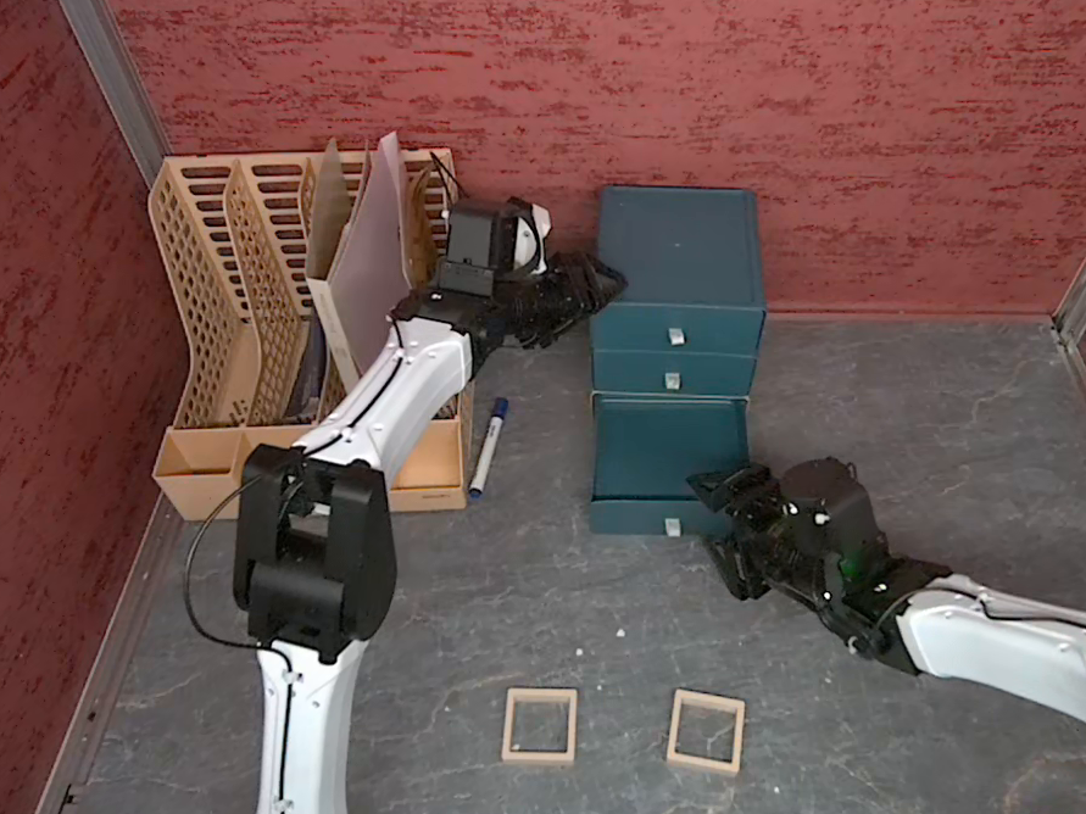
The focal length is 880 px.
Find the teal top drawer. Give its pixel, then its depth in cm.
(728, 329), 96.2 cm
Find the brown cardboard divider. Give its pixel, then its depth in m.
(326, 178), 0.995 m
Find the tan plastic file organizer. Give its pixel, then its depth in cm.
(234, 229), 99.1 cm
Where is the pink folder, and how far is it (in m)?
(372, 273), 0.930 m
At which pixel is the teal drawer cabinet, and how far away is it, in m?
(686, 318), 0.963 m
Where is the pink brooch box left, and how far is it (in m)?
(538, 724), 0.880 m
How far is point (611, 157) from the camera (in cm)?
107.4
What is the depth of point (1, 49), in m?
0.807
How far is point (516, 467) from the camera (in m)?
1.079
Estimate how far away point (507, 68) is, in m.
0.980
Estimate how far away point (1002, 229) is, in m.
1.164
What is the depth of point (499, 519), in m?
1.032
